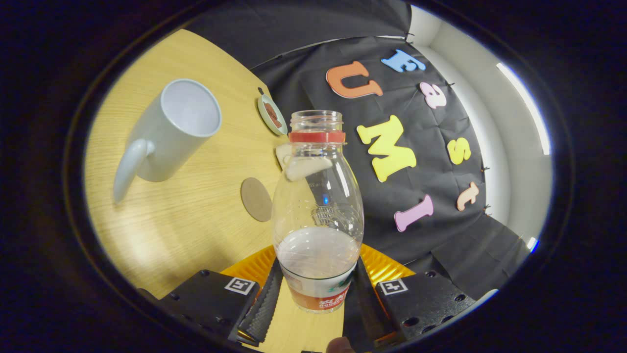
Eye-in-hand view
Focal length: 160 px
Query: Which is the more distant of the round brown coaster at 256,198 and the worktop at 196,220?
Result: The round brown coaster.
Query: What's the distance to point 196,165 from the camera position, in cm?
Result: Roughly 20.4 cm.
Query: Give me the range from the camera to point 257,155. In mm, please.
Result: Roughly 409 mm.
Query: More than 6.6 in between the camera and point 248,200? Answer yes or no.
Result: Yes.
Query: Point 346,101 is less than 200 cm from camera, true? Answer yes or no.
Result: Yes.
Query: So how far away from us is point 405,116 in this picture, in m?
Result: Roughly 0.792 m.
